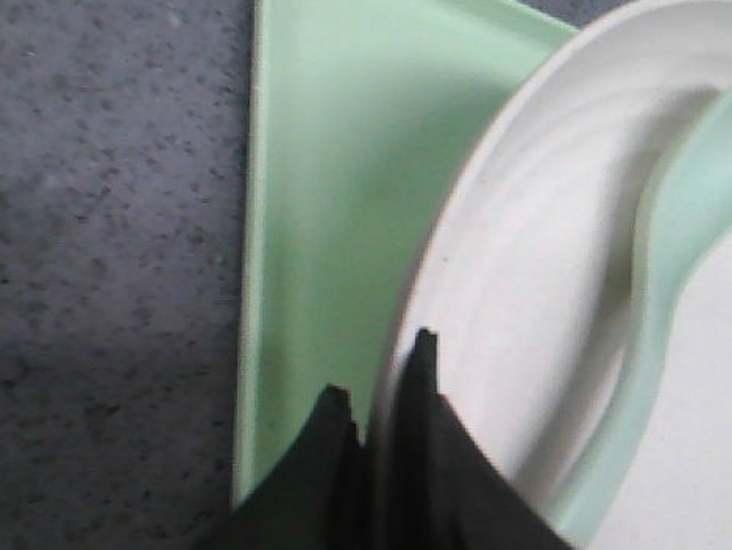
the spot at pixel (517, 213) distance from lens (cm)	16.5
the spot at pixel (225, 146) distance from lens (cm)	21.4
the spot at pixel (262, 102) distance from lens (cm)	21.0
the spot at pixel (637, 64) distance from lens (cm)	17.2
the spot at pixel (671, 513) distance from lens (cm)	18.4
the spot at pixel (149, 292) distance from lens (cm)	19.2
